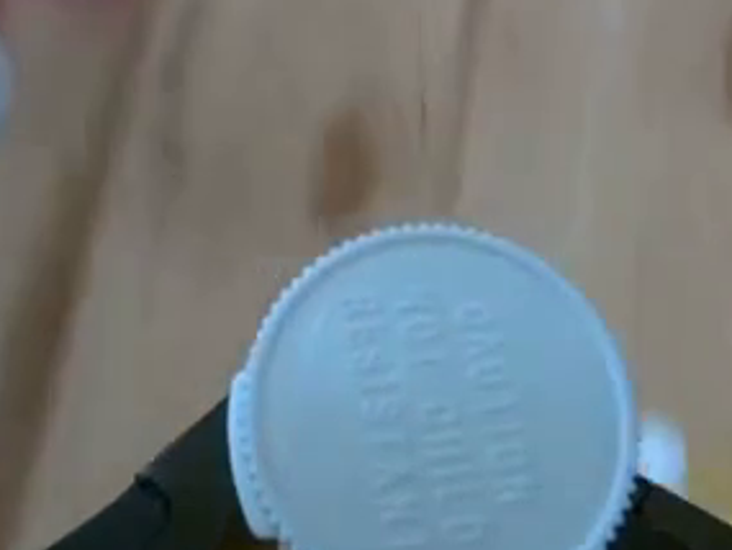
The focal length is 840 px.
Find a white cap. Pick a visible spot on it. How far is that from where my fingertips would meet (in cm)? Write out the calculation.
Where the fingertips would meet: at (380, 419), depth ≈ 11.0 cm
White cap: at (432, 404), depth ≈ 5.8 cm
Forward = object depth − fingertip depth = 5.8 − 11.0 = -5.2 cm
Right of the fingertips ≈ -0.1 cm
Down from the fingertips ≈ -1.0 cm
Straight-line distance = √(forward² + right² + down²) = √((-5.2)² + (-0.1)² + (-1.0)²) = 5.3 cm
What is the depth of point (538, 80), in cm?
23.3
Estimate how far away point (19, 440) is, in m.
0.217
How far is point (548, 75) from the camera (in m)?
0.233
